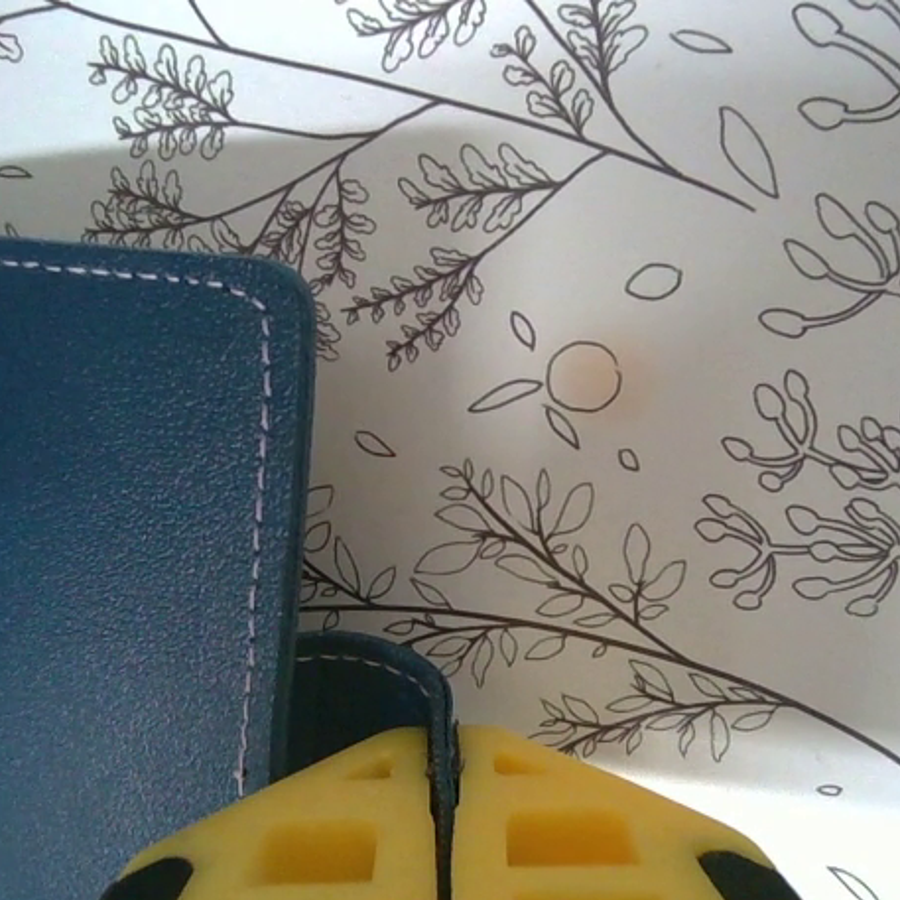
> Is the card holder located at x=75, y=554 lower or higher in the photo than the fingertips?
higher
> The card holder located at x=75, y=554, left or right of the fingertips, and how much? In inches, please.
left 1.6
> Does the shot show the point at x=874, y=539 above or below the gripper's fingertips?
above
